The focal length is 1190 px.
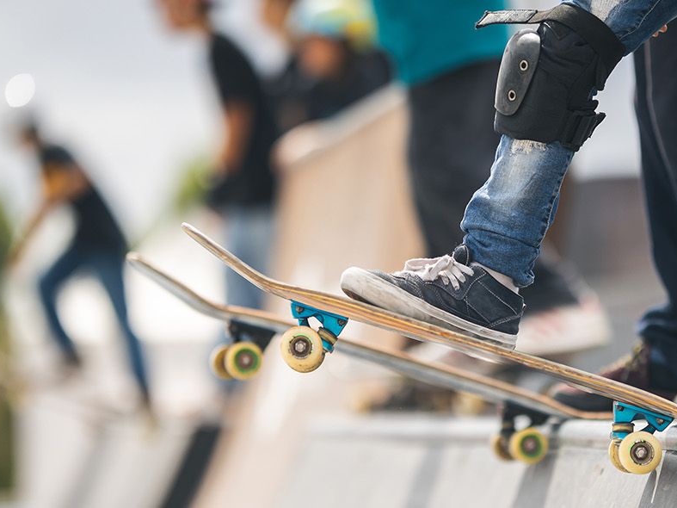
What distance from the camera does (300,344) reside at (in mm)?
2061

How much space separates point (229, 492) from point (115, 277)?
1552mm

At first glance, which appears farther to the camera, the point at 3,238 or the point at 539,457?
the point at 3,238

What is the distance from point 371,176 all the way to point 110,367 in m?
5.37

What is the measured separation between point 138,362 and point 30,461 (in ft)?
18.3

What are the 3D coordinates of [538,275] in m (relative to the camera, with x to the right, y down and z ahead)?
(0.56, 0.06, 3.30)

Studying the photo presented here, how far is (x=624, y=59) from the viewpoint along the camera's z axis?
217cm

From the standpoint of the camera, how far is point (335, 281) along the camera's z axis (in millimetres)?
6439

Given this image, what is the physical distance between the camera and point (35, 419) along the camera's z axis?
40.4ft

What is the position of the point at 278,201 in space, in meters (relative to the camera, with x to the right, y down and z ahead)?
(-0.35, -0.31, 7.09)

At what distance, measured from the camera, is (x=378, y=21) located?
11.7 feet

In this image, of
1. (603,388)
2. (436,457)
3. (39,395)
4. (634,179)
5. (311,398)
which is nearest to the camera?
(603,388)

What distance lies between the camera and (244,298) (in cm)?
614

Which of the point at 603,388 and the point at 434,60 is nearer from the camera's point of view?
the point at 603,388

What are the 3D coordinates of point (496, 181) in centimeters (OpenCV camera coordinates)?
(27, -12, 200)

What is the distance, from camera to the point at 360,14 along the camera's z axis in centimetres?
653

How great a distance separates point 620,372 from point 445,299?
0.59 meters

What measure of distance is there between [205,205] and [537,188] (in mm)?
4933

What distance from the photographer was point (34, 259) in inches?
333

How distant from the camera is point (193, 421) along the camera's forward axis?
7.90 meters

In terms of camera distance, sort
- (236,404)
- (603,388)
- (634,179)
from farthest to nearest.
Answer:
(634,179) > (236,404) > (603,388)

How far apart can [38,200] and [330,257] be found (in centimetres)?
254
